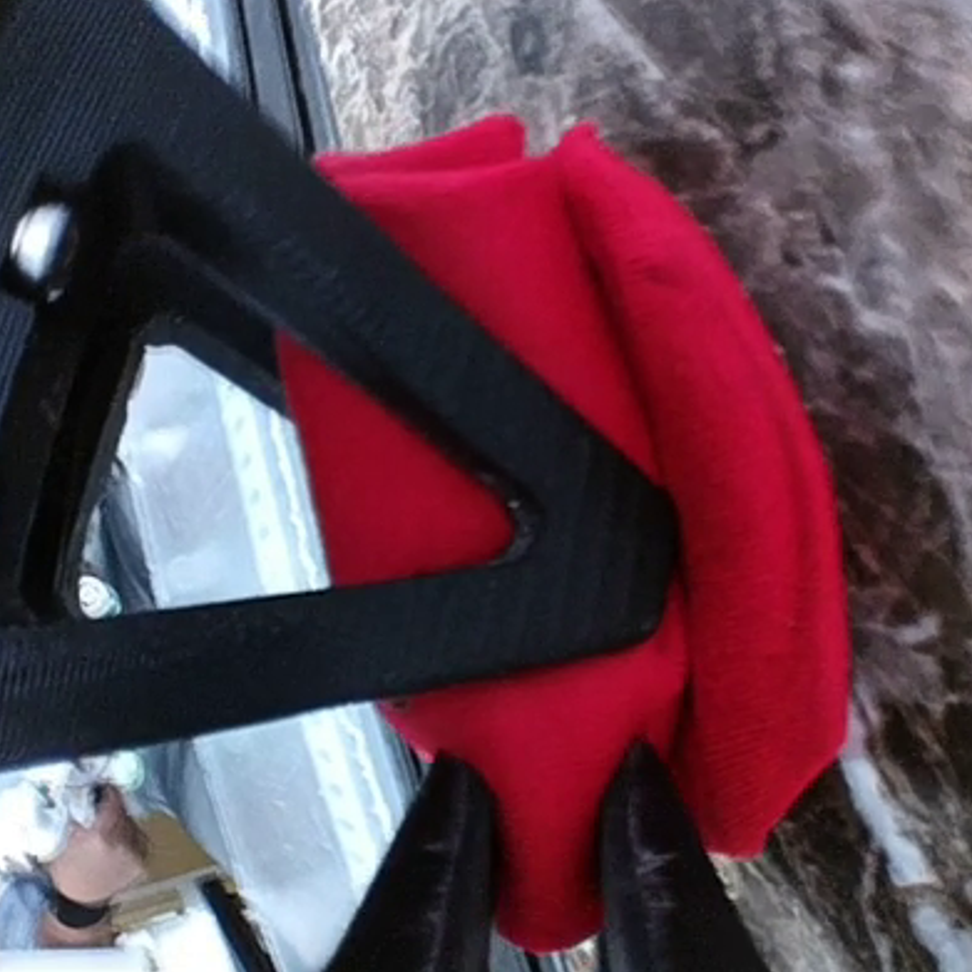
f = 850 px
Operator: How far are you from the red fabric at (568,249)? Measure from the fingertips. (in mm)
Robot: 52 mm.
